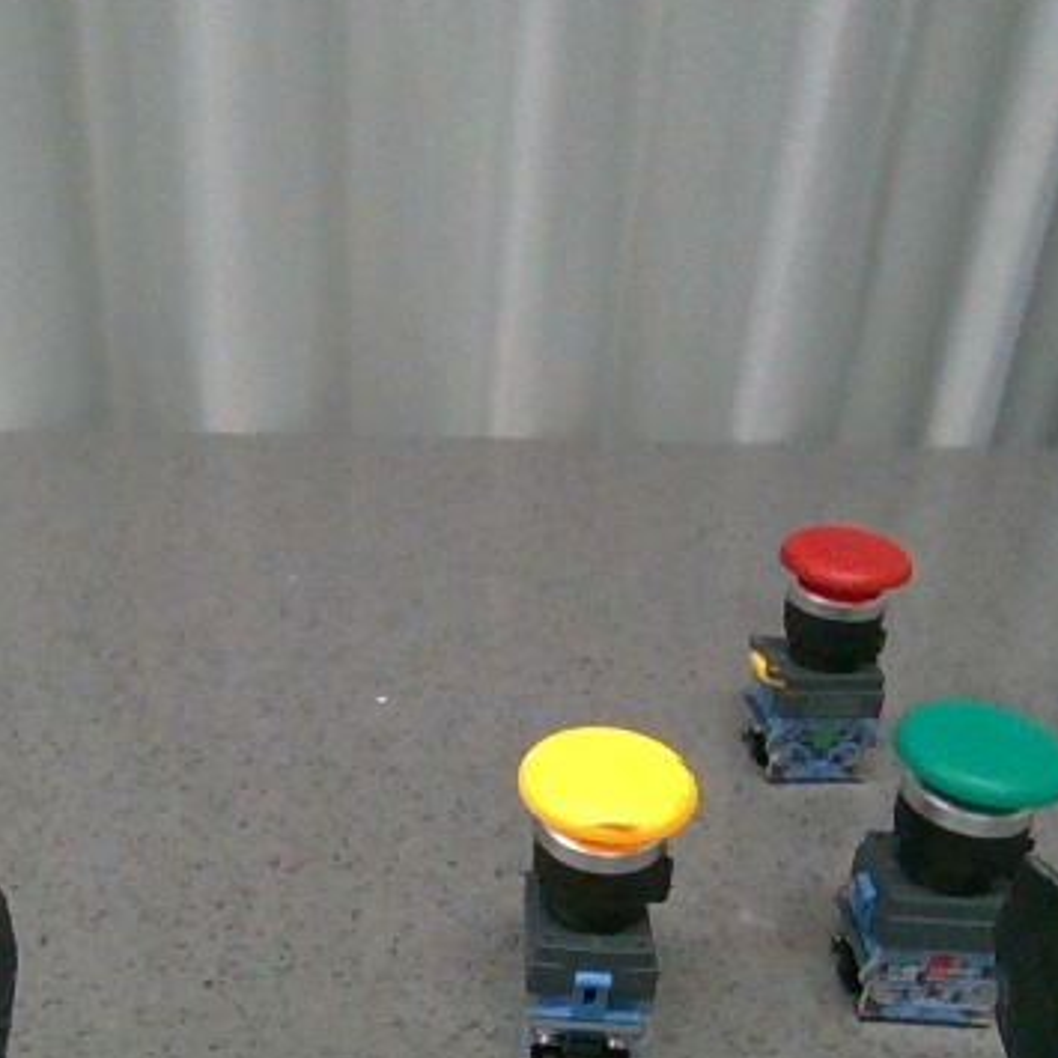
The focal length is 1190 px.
Does the yellow cap surpass 7.8 centimetres in width? (Y/N)
Answer:
N
